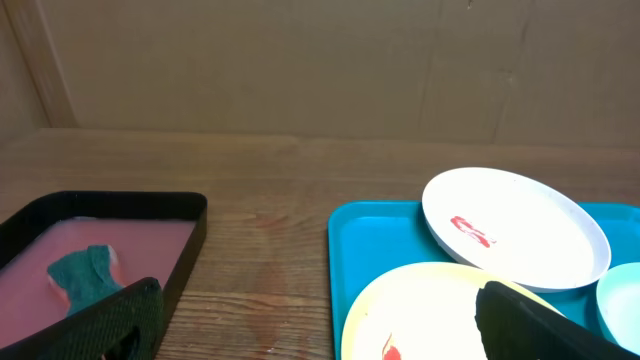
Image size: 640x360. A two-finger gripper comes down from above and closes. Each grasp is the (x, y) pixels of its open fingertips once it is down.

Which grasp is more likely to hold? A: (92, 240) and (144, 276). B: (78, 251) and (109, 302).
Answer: B

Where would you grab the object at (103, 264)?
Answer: [[32, 282], [125, 245]]

